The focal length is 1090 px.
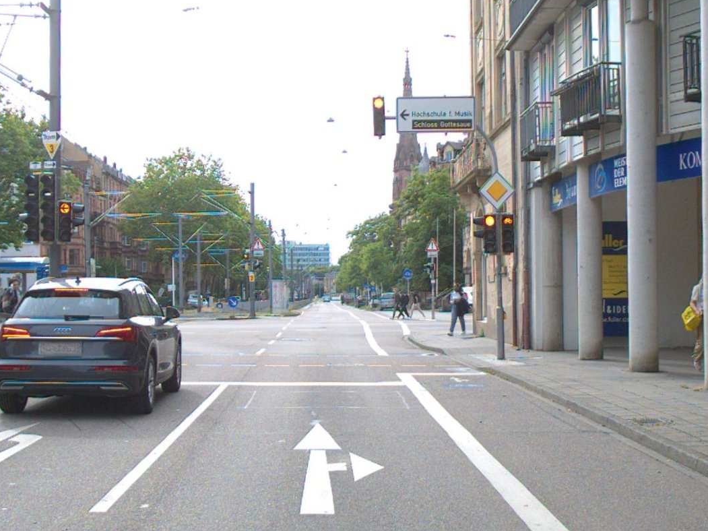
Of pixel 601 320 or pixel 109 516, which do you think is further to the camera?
pixel 601 320

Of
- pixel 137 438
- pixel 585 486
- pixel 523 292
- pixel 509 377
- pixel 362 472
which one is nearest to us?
pixel 585 486

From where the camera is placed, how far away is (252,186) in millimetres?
64355

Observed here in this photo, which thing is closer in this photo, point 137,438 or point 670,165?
point 137,438

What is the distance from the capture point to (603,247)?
2639 centimetres

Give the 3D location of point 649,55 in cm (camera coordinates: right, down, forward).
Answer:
(505, -342, 1875)

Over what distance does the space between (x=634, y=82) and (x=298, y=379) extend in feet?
24.7

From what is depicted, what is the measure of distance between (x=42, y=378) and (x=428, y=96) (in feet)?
44.6

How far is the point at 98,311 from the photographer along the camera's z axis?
43.0 feet

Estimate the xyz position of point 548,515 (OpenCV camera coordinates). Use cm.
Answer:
(135, 166, 752)

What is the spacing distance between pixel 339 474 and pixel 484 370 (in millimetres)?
11215

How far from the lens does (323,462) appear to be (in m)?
9.80

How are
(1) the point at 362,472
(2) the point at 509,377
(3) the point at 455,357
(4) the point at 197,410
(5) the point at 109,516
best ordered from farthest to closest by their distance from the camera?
1. (3) the point at 455,357
2. (2) the point at 509,377
3. (4) the point at 197,410
4. (1) the point at 362,472
5. (5) the point at 109,516

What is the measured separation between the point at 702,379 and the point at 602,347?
612 centimetres

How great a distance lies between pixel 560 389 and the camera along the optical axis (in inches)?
616

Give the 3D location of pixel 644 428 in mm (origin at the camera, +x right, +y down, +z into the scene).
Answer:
(3023, 1622, 11267)

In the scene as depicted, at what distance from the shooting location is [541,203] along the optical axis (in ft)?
86.5

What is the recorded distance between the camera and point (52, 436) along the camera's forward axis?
11392mm

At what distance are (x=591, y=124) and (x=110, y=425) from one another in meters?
11.9

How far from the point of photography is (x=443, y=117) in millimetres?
23908

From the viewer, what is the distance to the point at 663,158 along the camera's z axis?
63.1 ft

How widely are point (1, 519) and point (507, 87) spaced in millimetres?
23498

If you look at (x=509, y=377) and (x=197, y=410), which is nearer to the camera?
(x=197, y=410)
